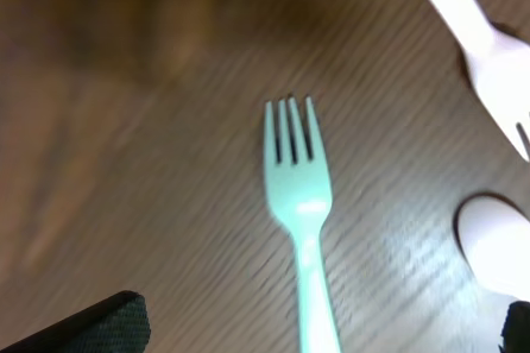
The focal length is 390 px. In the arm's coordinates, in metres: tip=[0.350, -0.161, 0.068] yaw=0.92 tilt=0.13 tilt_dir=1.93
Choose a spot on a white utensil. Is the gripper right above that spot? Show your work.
White utensil: at (500, 240)
Going straight down, the gripper lands at: (311, 220)
Gap right in the image ≈ 0.082 m
Gap up in the image ≈ -0.012 m
Image right, in the arm's axes = (cos(yaw), sin(yaw)) = (cos(0.92), sin(0.92)) = (0.606, 0.796)
Image up, in the arm's axes = (-sin(yaw), cos(yaw)) = (-0.796, 0.606)
Move = gap right × image right + gap up × image up = 0.082 × (0.606, 0.796) + (-0.012) × (-0.796, 0.606) = (0.059, 0.058) m
Goal = tip + move = (0.350, -0.161) + (0.059, 0.058) = (0.409, -0.103) m
Distance to move = √(0.059² + 0.058²) = 0.083 m
Lined up (within 0.02 m)? 0.083 ≥ 0.02, so no
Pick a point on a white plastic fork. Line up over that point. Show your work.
White plastic fork: at (509, 73)
Going straight down, the gripper lands at: (311, 220)
Gap right in the image ≈ 0.077 m
Gap up in the image ≈ 0.059 m
Image right, in the arm's axes = (cos(yaw), sin(yaw)) = (cos(0.92), sin(0.92)) = (0.606, 0.796)
Image up, in the arm's axes = (-sin(yaw), cos(yaw)) = (-0.796, 0.606)
Move = gap right × image right + gap up × image up = 0.077 × (0.606, 0.796) + 0.059 × (-0.796, 0.606) = (0.000, 0.097) m
Goal = tip + move = (0.350, -0.161) + (0.000, 0.097) = (0.350, -0.064) m
Distance to move = √(0.000² + 0.097²) = 0.097 m
Lined up before moving (within 0.02 m)? 0.097 ≥ 0.02, so no
